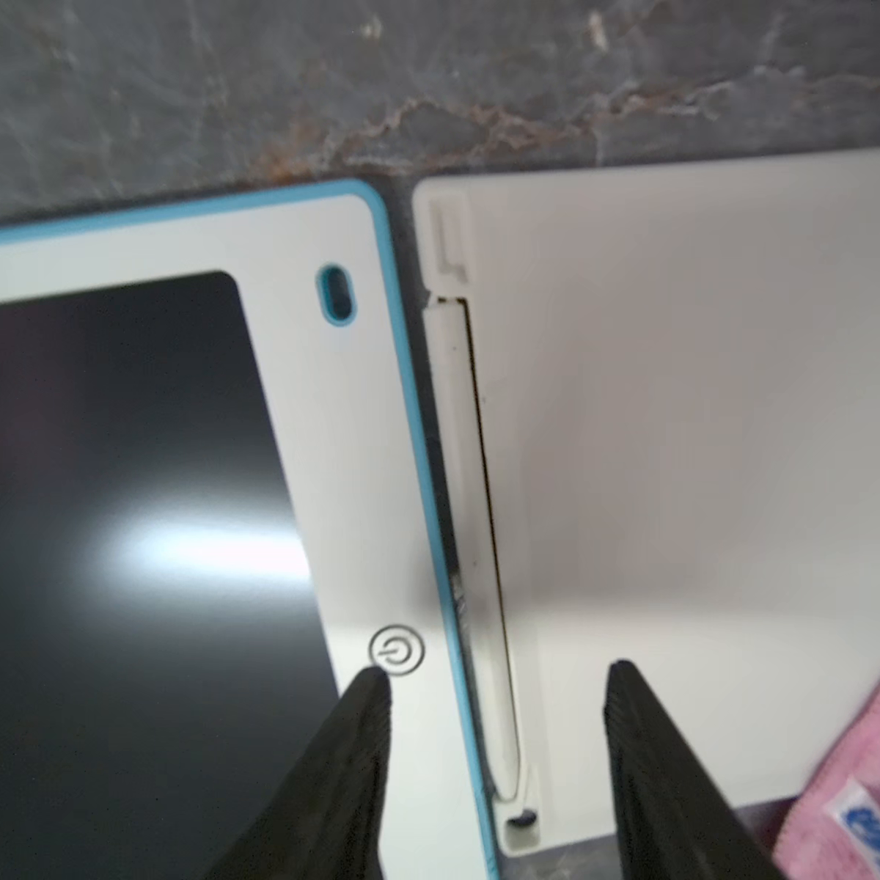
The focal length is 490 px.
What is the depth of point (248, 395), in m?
0.095
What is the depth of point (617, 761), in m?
0.084
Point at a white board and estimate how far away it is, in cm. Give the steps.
Position in the image: (842, 413)
Endpoints: (812, 155), (857, 708)
Size in the image = √((857 − 812)² + (708 − 155)²) = 555 px
Real size ≈ 12.4 cm
Depth = focal length × real size / size in the image = 490 × 12.4 / 555 = 10.9 cm
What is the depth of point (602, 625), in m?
0.116
